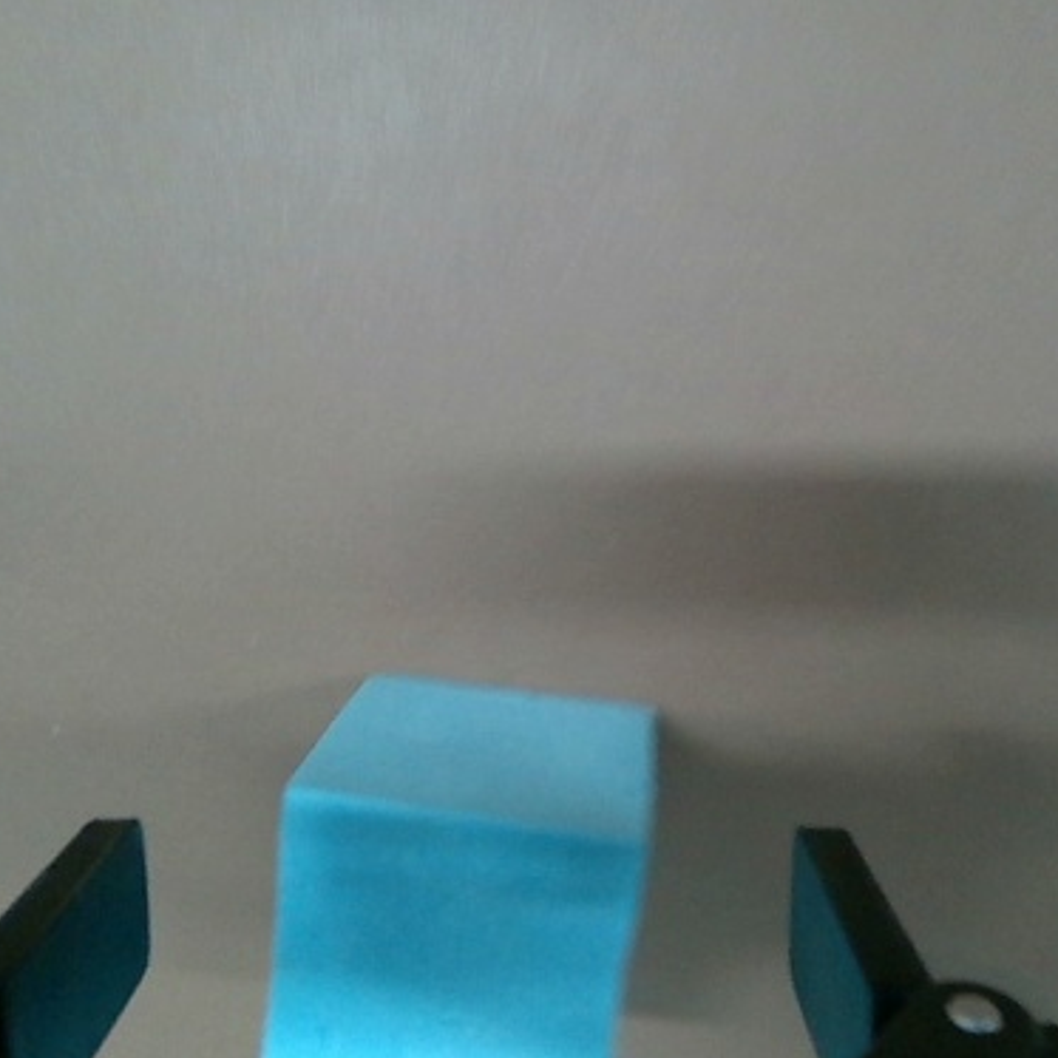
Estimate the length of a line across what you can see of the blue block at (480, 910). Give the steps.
Physical span: about 6.1 cm
Edge pixels: (279, 885), (637, 930)
Apparent span = sqrt((637 - 279)^2 + (930 - 885)^2) = 361 px
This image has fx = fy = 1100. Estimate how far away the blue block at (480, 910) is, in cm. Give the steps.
Distance = focal length * physical span / apparent span = 1100 * 6.1 / 361 = 18.6 cm
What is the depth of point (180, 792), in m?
0.252
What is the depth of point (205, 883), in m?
0.255
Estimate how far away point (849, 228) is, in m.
0.219
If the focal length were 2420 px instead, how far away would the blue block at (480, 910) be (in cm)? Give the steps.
Distance = focal length * physical span / apparent span = 2420 * 6.1 / 361 = 40.9 cm
